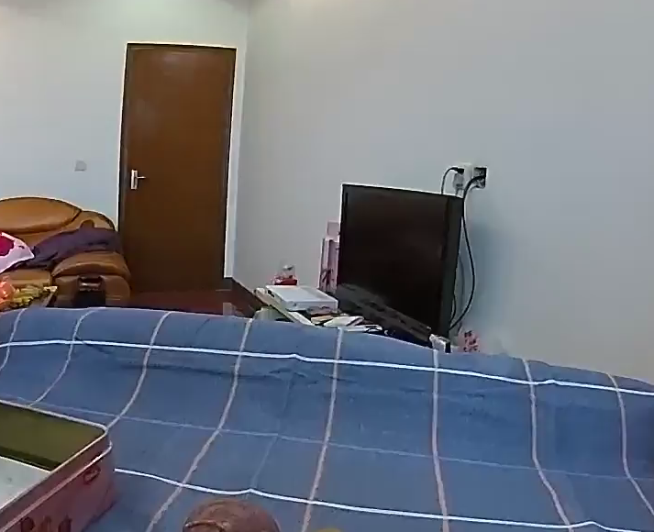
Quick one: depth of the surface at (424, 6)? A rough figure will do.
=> The camera is separated from the surface at (424, 6) by 7 ft.
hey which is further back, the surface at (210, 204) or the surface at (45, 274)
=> Seen from the camera, of the surface at (210, 204) and the surface at (45, 274) the further one is the surface at (210, 204).
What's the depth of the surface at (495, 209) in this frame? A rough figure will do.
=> The camera is separated from the surface at (495, 209) by 6 ft.
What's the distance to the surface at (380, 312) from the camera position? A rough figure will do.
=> Measured from the camera, the surface at (380, 312) is 7 ft away.
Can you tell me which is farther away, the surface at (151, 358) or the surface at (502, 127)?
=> Between the surface at (151, 358) and the surface at (502, 127), the object deeper in the scene is the surface at (502, 127).
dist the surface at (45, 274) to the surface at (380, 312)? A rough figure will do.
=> In the real scene, the surface at (45, 274) and the surface at (380, 312) are separated by 7 ft, point to point.
